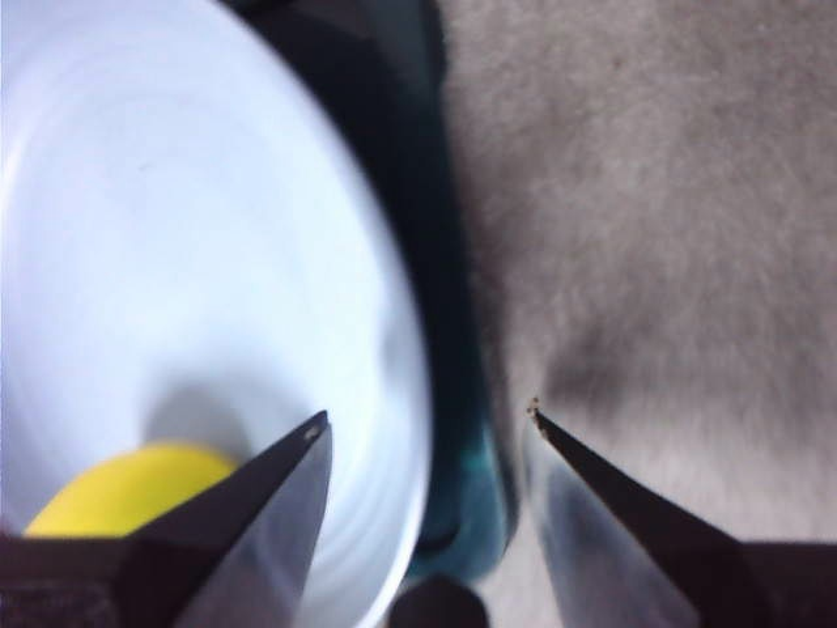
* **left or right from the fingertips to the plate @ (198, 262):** Left.
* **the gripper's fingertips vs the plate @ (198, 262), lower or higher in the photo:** Lower.
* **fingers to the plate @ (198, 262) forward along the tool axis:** 0.07 meters.
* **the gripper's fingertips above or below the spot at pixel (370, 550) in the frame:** Above.
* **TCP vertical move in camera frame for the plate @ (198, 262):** Up.
